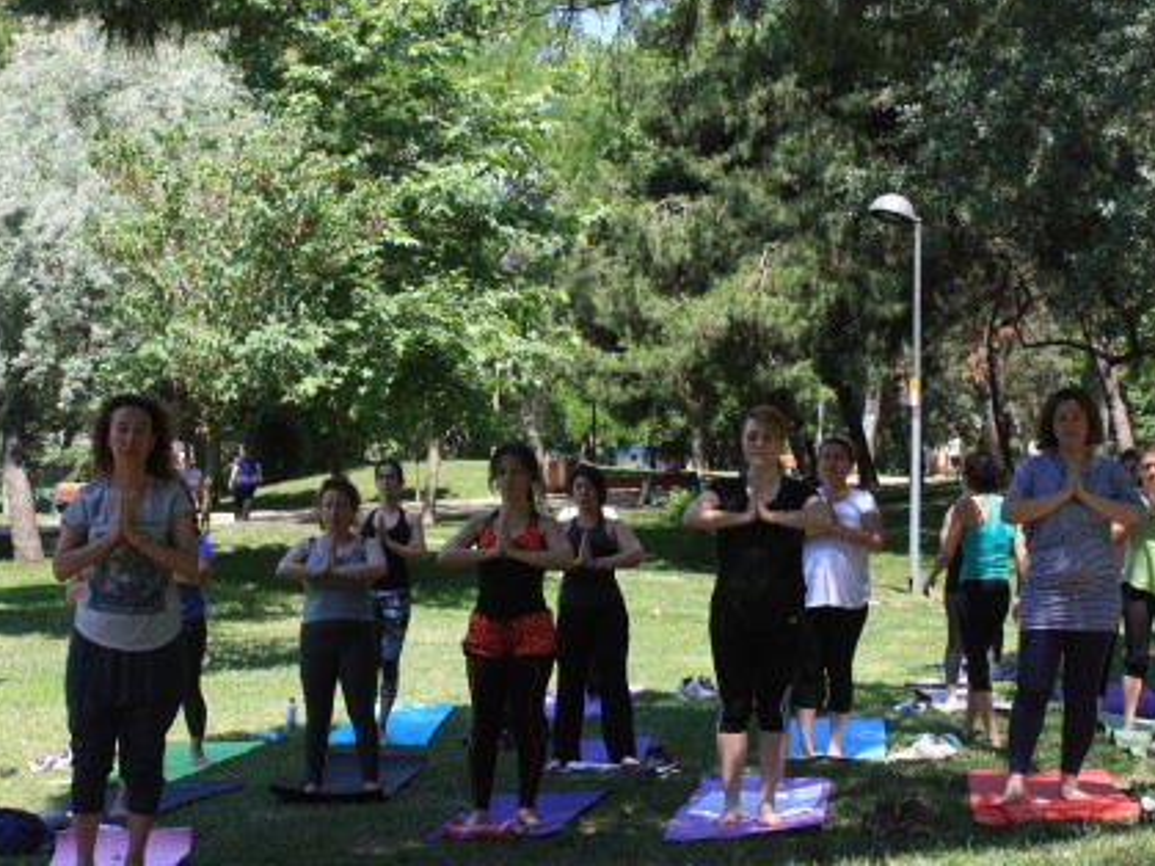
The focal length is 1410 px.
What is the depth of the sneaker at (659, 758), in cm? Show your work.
Edge pixels: (639, 764), (680, 764)
Physical size parallel to the image plane: about 21.7 cm
Size in pixels = 680 - 639 = 41 px
Distance from the camera = focal length * physical size / size in pixels = 1410 * 21.7 / 41 = 746.3 cm
